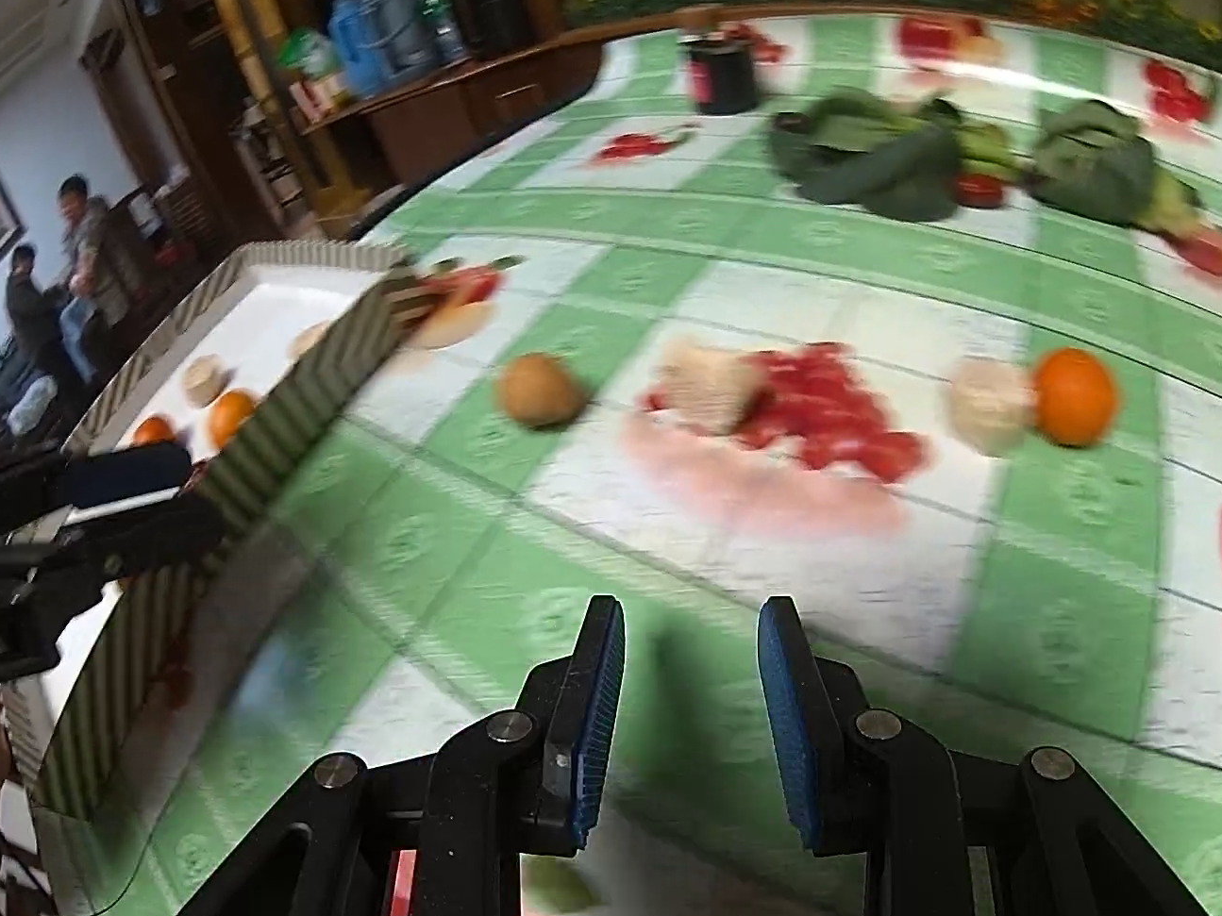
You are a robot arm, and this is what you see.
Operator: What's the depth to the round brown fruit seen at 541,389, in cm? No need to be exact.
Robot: roughly 19 cm
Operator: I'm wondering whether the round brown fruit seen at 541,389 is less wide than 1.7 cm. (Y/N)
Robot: N
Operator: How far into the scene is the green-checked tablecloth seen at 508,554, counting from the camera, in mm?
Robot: roughly 171 mm
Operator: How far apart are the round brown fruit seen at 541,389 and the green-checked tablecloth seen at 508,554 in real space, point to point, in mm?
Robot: roughly 55 mm
